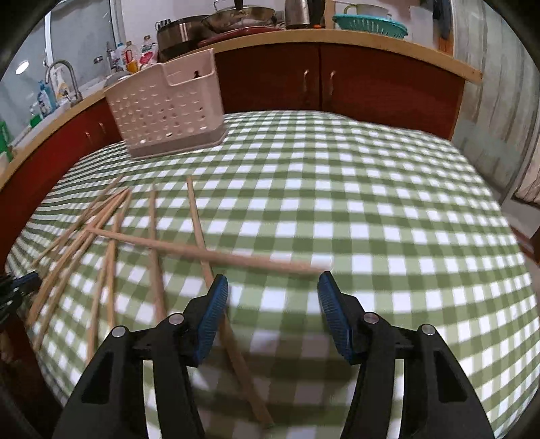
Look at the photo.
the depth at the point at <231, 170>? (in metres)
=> 0.225 metres
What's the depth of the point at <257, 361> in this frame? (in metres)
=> 0.099 metres
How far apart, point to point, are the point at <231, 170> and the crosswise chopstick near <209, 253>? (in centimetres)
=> 11.4 centimetres
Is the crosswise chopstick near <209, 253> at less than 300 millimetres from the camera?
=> yes
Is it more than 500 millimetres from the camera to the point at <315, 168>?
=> no
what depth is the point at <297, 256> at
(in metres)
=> 0.143 metres
